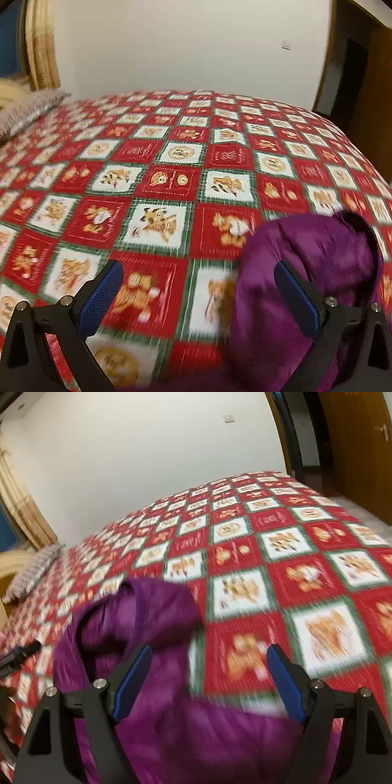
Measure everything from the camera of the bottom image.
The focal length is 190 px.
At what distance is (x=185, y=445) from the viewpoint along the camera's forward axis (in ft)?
3.99

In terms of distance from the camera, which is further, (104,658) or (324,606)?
(104,658)

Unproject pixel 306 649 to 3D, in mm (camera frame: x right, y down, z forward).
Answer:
(113, 63, 157)

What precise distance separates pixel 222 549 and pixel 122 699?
30.5cm

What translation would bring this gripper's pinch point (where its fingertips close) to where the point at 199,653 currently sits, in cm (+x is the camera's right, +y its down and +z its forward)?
(-0.5, 3.2, 7.9)

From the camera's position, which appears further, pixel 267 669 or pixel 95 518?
pixel 95 518

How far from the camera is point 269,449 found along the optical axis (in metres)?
1.28

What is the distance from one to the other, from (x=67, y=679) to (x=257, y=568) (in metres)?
0.32

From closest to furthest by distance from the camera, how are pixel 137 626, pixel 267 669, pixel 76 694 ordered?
pixel 76 694
pixel 267 669
pixel 137 626

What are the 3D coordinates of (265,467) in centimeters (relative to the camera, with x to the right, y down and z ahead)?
(63.3, -116.0, 139.4)

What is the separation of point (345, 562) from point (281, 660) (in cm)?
22.3

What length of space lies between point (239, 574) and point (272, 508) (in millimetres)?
236

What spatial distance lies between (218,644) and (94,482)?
1.72 m

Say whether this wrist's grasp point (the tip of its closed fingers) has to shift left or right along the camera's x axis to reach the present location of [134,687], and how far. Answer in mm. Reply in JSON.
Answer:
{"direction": "left", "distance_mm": 41}

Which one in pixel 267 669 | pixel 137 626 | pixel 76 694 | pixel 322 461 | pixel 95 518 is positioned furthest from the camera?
pixel 322 461

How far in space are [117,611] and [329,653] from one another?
24.2 centimetres

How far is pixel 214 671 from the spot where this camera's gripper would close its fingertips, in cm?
7.3

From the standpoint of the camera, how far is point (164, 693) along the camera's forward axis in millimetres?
154

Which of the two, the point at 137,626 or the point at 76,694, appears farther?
the point at 137,626

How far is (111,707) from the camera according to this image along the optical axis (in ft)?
0.20

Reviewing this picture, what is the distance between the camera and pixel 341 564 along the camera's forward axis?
20.8cm

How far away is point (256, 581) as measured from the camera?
0.820 ft

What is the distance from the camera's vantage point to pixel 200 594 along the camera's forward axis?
274 millimetres

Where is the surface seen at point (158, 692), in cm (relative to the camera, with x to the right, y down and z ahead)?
(-3.8, 10.0, 15.6)

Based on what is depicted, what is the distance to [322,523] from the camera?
11.29 inches

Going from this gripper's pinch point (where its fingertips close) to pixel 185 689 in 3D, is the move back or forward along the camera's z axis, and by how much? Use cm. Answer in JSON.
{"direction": "forward", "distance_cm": 4.2}

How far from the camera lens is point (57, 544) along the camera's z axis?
3.803 feet
